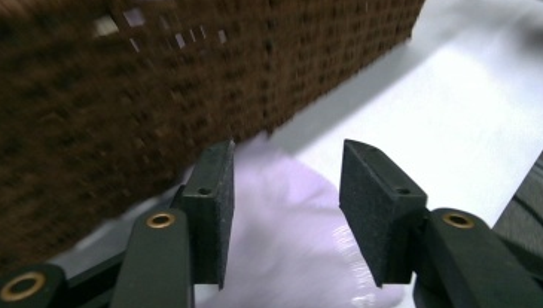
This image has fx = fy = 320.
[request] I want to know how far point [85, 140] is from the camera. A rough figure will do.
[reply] 12 cm
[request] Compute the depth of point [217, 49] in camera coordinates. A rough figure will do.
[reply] 14 cm
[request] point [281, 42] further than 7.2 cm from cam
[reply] Yes
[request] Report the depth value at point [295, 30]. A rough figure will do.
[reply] 17 cm
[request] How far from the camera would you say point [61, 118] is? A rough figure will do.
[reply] 10 cm
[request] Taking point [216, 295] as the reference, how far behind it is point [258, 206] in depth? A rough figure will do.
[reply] 3 cm
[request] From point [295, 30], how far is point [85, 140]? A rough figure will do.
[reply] 11 cm
